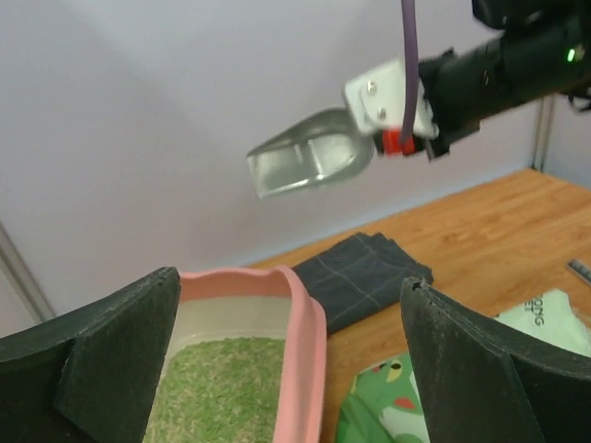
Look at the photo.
Give me the depth of the point at [84, 369]. Answer in m. Answer: 0.08
What is the depth value of the folded dark cloth at [361, 279]? Answer in m. Answer: 0.70
From the folded dark cloth at [361, 279], how far is the point at [564, 233]? Answer in m. Answer: 0.41
I need to know which of the point at [512, 373] and the point at [29, 12] is farther from the camera. Answer: point at [29, 12]
Identify the one closer to the camera: the point at [544, 187] or the point at [88, 340]. Answer: point at [88, 340]
